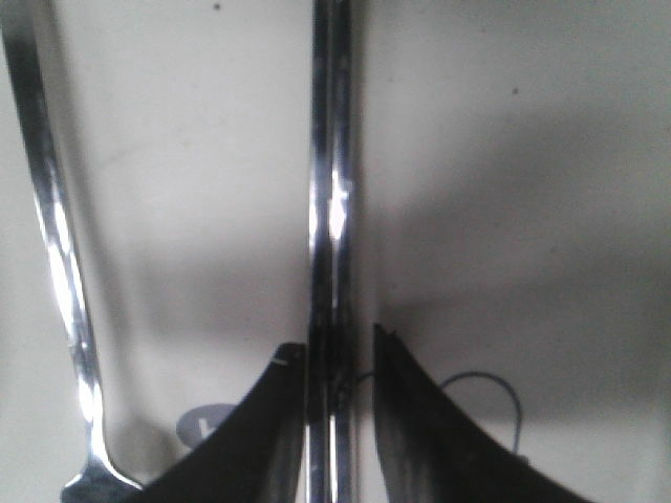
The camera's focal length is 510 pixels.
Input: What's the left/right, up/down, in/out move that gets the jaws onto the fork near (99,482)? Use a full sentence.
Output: In the tool frame, the fork near (99,482) is offset from the fingertips by 60 mm left, 29 mm down and 0 mm back.
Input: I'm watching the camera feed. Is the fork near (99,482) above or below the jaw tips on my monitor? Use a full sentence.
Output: The fork near (99,482) appears below the jaw tips in the picture.
